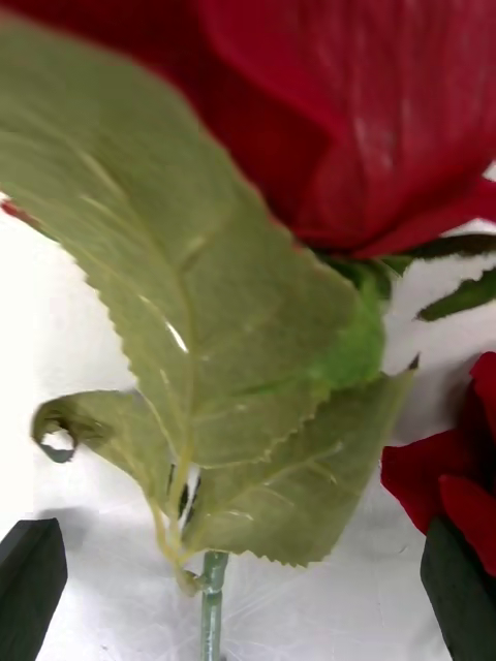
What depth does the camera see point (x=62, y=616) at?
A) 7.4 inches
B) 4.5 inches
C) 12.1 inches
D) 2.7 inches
B)
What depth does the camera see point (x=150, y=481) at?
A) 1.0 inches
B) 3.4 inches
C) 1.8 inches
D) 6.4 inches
B)
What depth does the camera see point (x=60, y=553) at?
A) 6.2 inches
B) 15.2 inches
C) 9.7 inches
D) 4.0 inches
D)
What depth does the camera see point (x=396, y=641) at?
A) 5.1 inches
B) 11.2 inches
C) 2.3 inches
A)
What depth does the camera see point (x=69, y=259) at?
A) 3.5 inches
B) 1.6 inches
A)
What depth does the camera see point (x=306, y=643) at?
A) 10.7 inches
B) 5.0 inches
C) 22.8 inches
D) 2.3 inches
B)
